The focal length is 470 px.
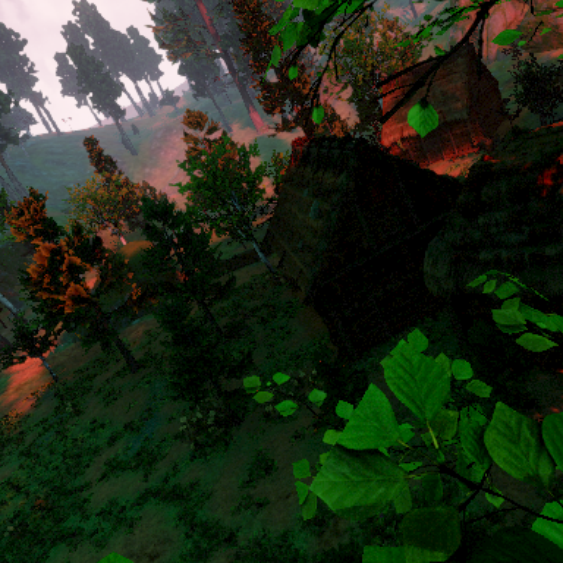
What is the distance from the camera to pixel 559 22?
50488mm

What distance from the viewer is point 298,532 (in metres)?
14.0

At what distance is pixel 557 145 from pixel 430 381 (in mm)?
13310

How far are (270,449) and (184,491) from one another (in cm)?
352

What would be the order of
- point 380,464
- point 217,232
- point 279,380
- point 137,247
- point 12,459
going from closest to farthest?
point 380,464 < point 279,380 < point 12,459 < point 217,232 < point 137,247

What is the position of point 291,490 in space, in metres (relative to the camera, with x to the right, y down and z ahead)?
(0.40, 6.86, 15.62)

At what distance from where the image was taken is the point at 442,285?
48.4 feet

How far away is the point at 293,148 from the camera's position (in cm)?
2761

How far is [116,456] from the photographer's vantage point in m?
22.5

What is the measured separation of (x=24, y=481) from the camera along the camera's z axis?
77.3 feet

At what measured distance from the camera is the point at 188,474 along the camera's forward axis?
62.3 ft

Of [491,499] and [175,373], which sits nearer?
[491,499]

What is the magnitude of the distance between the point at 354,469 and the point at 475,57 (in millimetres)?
44845

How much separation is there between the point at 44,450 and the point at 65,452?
1.44 metres

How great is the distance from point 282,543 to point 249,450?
4.82m

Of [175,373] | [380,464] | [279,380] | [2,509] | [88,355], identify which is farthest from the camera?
[88,355]

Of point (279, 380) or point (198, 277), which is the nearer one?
point (279, 380)

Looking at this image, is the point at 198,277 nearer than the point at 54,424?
Yes

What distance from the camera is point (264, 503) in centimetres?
1565

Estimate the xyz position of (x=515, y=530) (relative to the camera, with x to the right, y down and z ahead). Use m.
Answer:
(0.59, 0.62, 1.14)

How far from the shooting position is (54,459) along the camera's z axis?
24304 mm

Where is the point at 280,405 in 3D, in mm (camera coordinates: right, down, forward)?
(18, 1184, 4539)

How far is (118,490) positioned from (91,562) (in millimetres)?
3228
